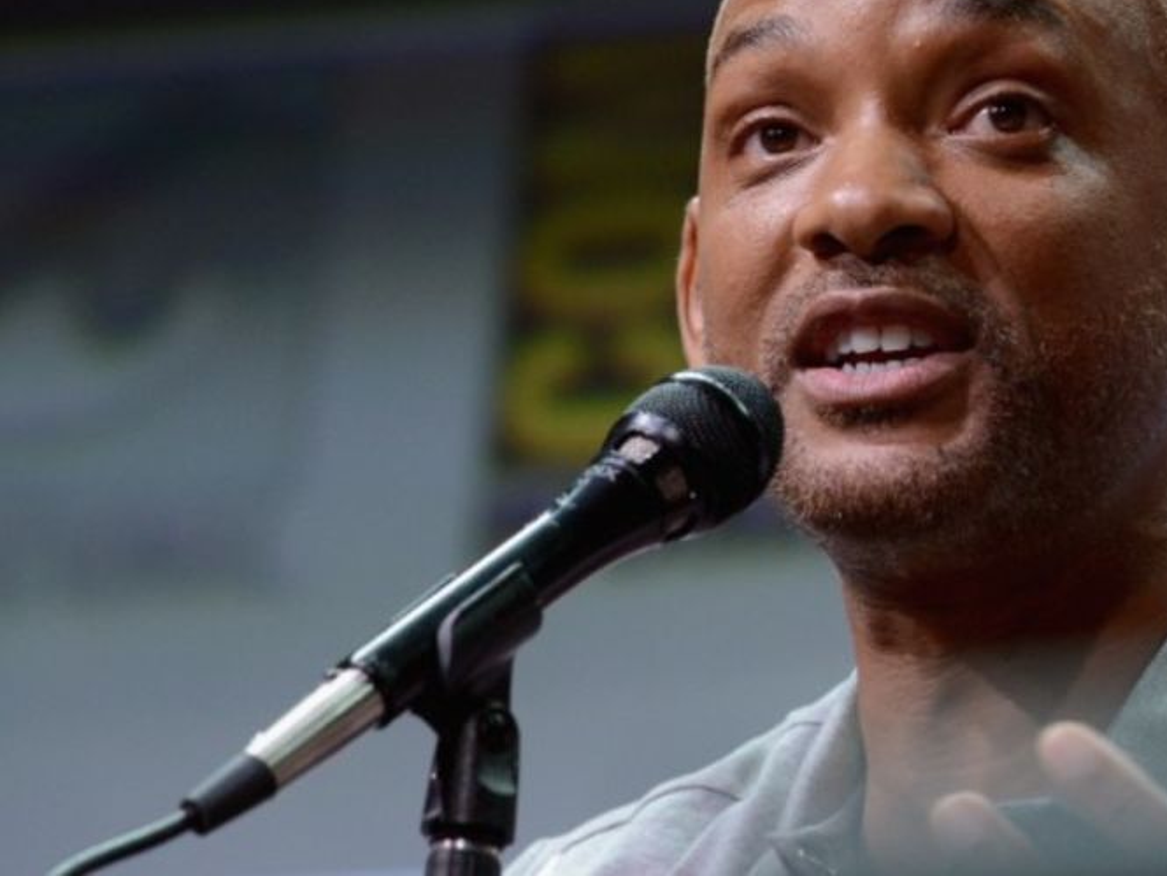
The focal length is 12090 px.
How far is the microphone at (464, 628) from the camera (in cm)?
313.7
